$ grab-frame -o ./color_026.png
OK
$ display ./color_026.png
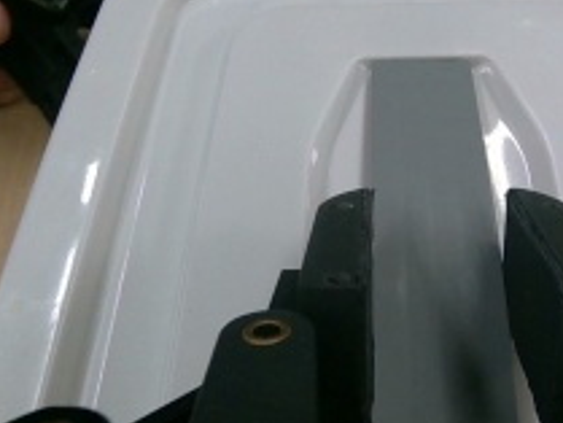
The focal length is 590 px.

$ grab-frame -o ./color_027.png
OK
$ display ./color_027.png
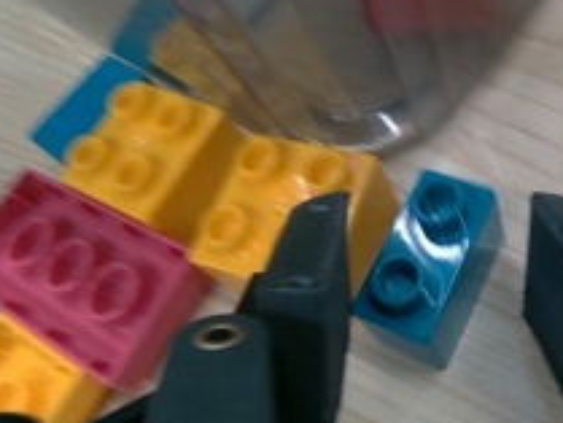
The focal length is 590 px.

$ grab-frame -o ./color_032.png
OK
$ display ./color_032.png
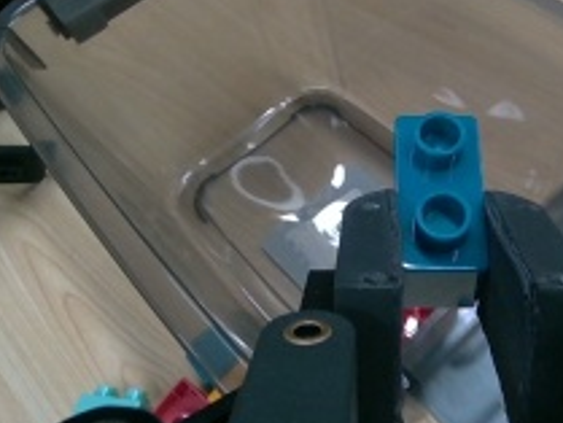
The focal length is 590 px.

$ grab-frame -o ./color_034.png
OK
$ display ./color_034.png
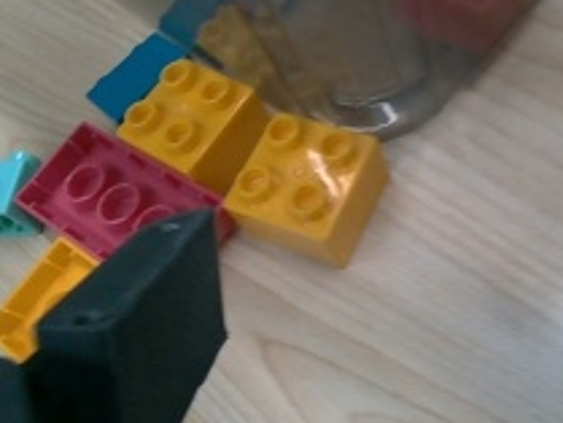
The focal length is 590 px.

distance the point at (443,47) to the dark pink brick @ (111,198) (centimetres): 10.4
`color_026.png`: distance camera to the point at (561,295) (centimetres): 6.9
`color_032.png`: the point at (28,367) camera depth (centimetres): 32.7
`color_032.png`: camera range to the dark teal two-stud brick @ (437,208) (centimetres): 10.2
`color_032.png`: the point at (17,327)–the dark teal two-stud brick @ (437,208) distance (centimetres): 29.8
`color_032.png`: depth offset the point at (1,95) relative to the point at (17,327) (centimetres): -10.7
